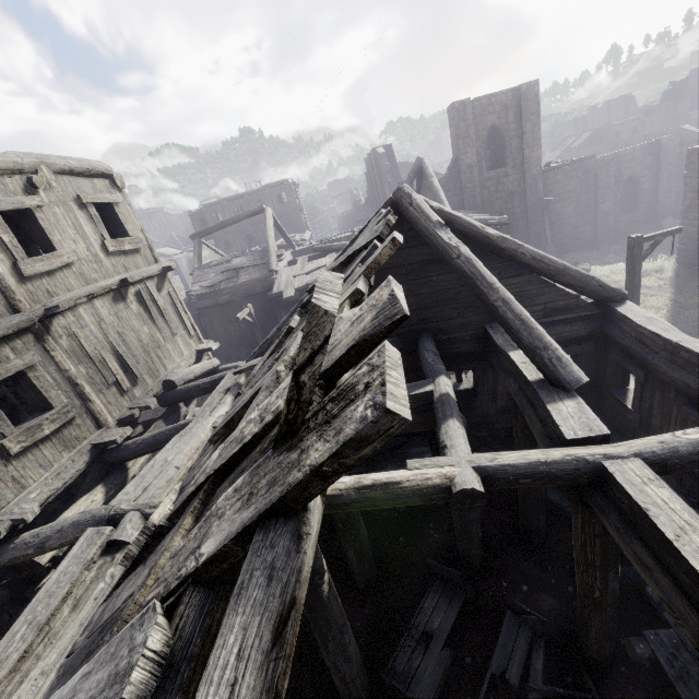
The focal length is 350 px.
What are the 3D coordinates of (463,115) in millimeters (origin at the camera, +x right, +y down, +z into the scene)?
(7940, -16297, 24312)

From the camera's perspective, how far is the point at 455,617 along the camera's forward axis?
6.98 meters

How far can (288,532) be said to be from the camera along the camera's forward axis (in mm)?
1228

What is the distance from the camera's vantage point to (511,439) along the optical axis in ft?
32.4

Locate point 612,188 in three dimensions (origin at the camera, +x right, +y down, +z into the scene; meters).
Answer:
(19.90, -12.21, 26.48)

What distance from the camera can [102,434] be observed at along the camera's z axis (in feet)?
24.7

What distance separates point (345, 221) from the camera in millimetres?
60375

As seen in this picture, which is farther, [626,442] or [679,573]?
[626,442]

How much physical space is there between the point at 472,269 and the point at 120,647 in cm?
601

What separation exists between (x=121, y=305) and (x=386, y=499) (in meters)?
8.40

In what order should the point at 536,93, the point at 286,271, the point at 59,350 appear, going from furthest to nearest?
the point at 536,93 > the point at 286,271 > the point at 59,350

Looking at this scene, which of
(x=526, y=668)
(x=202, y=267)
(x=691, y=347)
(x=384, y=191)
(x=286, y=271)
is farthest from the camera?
(x=384, y=191)

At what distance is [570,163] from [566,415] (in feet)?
96.5

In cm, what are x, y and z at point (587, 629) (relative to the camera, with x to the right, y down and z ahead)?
(385, 454, 566)

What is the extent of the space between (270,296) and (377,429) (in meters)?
15.3

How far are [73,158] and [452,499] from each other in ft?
36.9

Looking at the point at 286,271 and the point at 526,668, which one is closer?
the point at 526,668

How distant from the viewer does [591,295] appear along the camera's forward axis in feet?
24.6

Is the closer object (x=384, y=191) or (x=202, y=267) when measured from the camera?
(x=202, y=267)

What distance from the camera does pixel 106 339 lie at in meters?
8.30

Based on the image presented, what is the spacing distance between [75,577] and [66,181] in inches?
338

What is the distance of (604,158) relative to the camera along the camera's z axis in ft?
85.2

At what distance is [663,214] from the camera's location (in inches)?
1076
